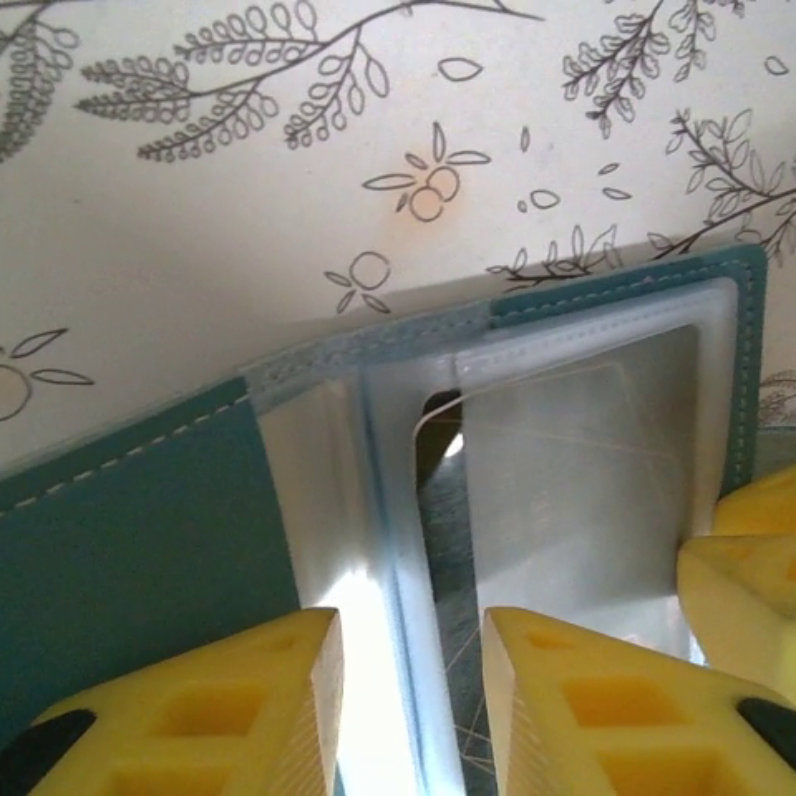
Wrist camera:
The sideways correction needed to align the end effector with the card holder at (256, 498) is 2.1 centimeters to the left.
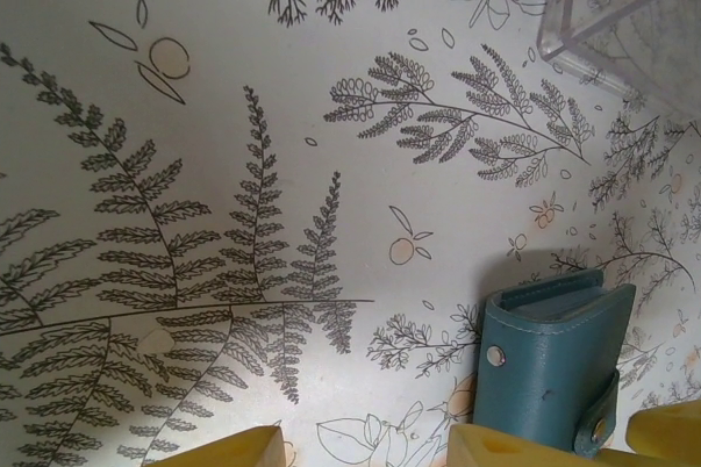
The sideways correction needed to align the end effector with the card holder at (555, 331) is 5.6 centimeters to the right.
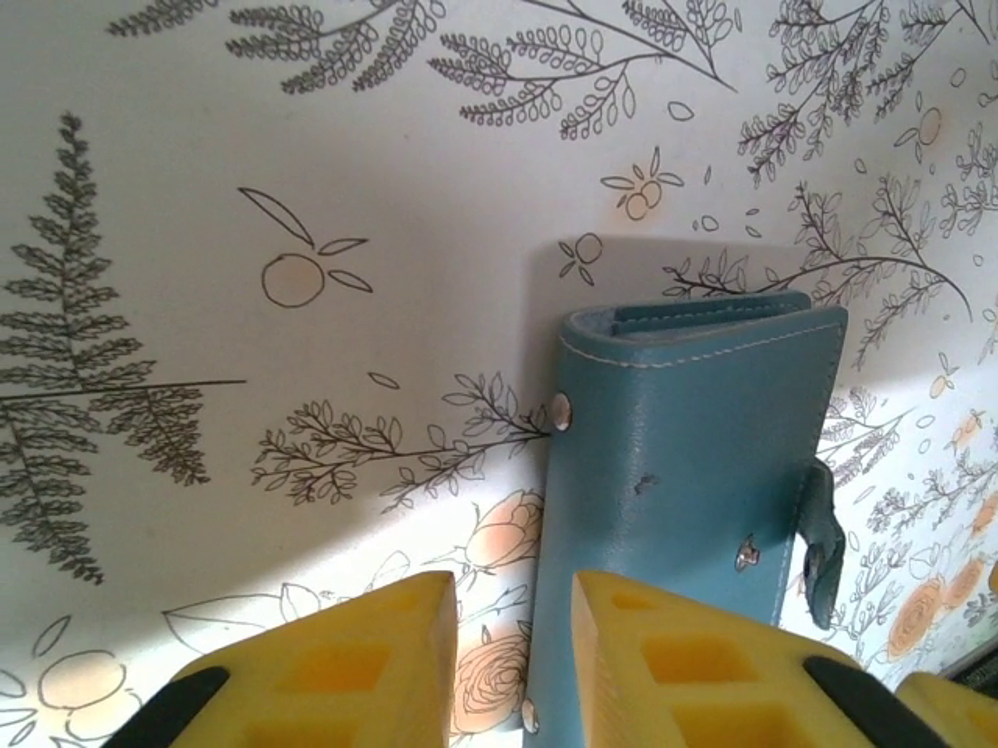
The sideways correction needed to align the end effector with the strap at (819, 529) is 6.9 centimeters to the right.
